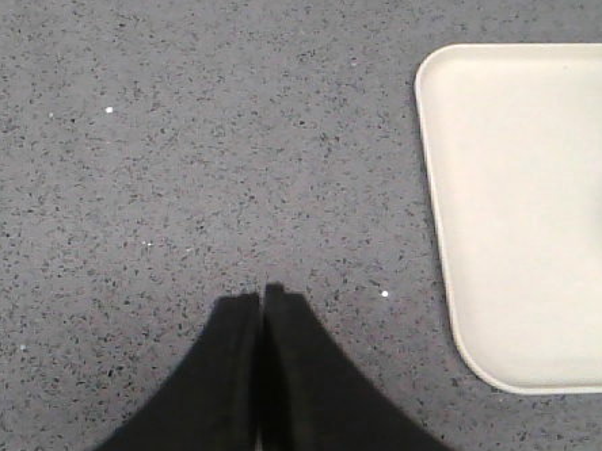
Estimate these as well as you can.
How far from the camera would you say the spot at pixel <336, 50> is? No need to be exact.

~0.45 meters

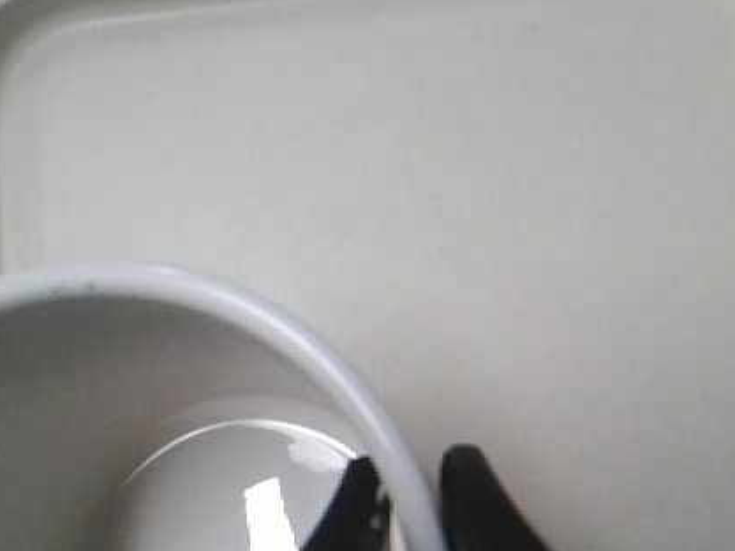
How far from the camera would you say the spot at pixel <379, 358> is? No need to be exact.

~0.21 meters

